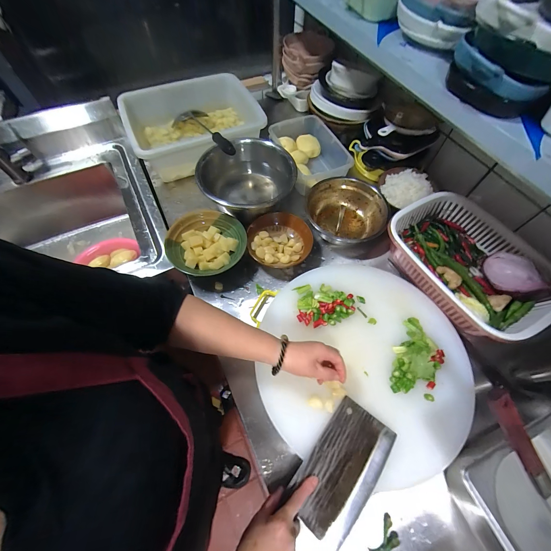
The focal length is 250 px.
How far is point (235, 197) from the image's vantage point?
2.314 ft

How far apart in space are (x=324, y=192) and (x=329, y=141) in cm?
22.0

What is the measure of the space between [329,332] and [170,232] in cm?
42.8

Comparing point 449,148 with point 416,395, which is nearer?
point 416,395

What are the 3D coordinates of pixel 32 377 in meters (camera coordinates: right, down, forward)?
(-0.150, 0.063, 0.157)

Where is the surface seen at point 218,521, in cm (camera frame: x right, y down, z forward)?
(-21.5, 92.7, 96.0)

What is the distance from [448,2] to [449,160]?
322 mm

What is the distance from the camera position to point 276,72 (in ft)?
2.625

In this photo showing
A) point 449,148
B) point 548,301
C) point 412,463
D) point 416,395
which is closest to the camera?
point 412,463

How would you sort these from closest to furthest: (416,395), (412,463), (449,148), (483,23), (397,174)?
1. (483,23)
2. (412,463)
3. (416,395)
4. (449,148)
5. (397,174)

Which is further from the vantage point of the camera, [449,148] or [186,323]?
[449,148]

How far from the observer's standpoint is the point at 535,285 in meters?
0.495

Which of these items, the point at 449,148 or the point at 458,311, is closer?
the point at 458,311

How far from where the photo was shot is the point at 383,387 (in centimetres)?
47.8

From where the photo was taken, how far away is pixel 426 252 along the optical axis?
23.88 inches

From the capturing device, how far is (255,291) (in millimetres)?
606

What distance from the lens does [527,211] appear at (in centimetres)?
58.6

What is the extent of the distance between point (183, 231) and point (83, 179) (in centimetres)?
46.2

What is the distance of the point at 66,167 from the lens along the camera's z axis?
2.280 ft

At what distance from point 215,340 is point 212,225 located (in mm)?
356

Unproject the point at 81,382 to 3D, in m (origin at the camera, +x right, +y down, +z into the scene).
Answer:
(-0.137, 0.075, 0.179)

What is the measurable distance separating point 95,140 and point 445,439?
1081 millimetres

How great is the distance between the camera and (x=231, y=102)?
0.761 m
